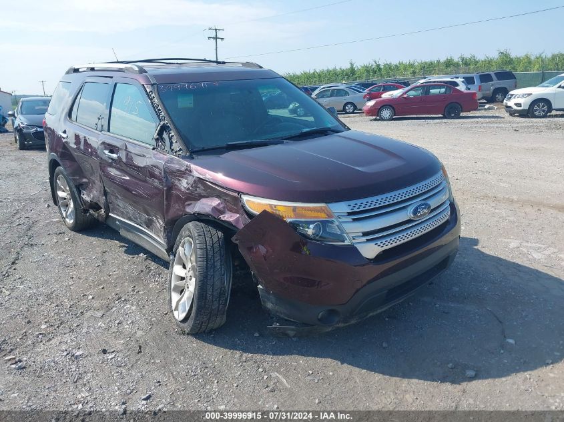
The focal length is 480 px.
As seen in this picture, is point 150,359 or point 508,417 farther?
point 150,359

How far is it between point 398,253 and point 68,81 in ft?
15.8

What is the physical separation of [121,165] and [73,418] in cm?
226

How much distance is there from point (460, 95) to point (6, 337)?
20394 mm

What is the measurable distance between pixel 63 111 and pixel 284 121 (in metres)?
3.03

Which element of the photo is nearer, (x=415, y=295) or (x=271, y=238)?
(x=271, y=238)

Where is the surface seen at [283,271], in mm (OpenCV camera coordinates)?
(8, 381, 3066)

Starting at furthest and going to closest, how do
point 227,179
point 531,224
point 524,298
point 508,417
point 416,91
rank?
1. point 416,91
2. point 531,224
3. point 524,298
4. point 227,179
5. point 508,417

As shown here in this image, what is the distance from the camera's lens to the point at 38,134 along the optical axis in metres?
14.6

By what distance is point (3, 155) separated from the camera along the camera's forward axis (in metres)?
14.5

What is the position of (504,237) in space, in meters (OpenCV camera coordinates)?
(2.46, 0.29, 5.34)

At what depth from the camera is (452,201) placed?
12.9 ft

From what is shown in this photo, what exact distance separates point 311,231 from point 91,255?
3.36 m

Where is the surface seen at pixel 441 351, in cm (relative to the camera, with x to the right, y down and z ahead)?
(110, 96, 333)

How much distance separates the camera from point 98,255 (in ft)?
17.8

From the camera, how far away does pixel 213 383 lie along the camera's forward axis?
10.2ft

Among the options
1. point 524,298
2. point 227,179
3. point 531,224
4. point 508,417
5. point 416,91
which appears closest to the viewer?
point 508,417

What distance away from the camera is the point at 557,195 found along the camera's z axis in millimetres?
6828

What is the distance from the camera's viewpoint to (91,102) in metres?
5.24

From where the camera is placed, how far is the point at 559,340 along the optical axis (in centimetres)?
336

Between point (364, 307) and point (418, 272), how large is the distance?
1.64 ft

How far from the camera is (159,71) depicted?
4.44m
